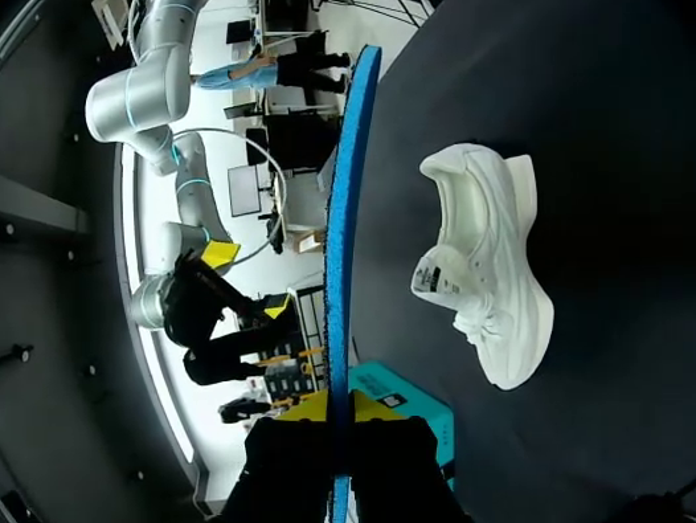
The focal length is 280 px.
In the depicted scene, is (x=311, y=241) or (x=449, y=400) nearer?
(x=449, y=400)

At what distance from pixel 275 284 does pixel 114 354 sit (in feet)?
6.941

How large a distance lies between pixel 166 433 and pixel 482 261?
11.725ft

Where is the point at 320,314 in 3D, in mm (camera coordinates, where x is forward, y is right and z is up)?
(3351, -330, -643)

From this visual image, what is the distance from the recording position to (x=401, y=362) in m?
0.650

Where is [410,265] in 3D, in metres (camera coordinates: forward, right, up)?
(0.548, 0.125, -0.007)

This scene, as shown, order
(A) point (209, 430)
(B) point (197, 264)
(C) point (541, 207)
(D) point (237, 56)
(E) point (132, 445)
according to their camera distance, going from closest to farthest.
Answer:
(C) point (541, 207) → (B) point (197, 264) → (E) point (132, 445) → (A) point (209, 430) → (D) point (237, 56)

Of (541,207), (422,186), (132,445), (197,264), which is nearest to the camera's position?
(541,207)

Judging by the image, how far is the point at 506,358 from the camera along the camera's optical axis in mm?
261

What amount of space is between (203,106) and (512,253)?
12.679ft

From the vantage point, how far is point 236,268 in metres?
2.979

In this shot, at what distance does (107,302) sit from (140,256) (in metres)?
0.692

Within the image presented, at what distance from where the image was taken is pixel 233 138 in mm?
3003

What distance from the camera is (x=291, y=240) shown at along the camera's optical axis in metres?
3.176

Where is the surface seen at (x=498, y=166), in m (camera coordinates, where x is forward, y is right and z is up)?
(0.246, 0.153, 0.100)

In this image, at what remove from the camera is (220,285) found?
0.345 meters

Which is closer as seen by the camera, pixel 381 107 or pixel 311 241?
pixel 381 107

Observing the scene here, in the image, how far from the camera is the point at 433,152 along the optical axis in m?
0.413

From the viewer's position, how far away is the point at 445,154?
0.835 ft

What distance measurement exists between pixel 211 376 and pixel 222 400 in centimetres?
133.9

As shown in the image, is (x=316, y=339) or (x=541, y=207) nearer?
(x=541, y=207)

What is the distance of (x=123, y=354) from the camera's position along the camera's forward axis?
86.51 inches

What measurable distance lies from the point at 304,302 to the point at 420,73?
3051 mm
